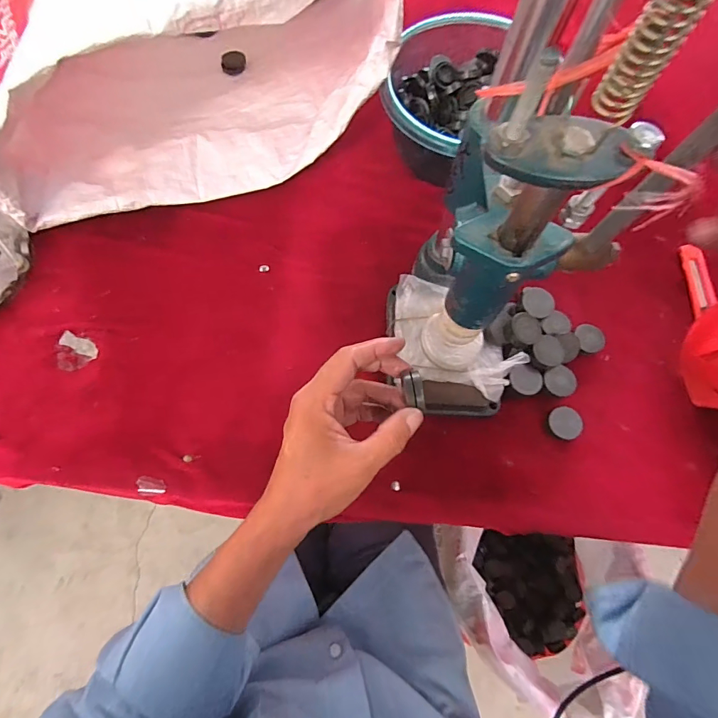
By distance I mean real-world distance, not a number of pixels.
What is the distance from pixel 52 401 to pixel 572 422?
0.523 meters

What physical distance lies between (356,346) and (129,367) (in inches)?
11.06

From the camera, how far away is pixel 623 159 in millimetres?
188

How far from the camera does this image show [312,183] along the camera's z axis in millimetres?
499

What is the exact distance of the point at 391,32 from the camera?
426 mm

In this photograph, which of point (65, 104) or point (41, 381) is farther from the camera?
point (65, 104)

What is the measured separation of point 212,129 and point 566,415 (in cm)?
54.5

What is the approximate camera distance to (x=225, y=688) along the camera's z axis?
0.935ft

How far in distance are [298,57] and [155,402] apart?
520mm

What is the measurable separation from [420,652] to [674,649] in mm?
274

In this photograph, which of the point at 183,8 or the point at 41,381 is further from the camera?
the point at 41,381

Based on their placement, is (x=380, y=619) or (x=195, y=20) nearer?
(x=195, y=20)

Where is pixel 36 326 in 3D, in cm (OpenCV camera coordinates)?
(-35.4, -3.5, 44.1)

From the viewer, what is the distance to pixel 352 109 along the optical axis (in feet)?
1.538

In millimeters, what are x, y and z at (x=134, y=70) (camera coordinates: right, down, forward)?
(-313, -401, 562)

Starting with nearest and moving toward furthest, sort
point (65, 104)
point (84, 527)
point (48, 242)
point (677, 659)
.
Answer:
point (677, 659), point (48, 242), point (65, 104), point (84, 527)

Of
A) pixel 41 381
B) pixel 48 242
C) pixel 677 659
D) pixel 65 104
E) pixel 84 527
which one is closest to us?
pixel 677 659

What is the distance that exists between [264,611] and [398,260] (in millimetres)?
409

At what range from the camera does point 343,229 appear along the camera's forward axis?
0.484 meters

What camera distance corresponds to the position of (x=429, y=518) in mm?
402

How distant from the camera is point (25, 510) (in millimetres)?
1044

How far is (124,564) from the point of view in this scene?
1.001 metres

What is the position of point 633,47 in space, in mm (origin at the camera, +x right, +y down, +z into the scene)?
(95, -108, 144)
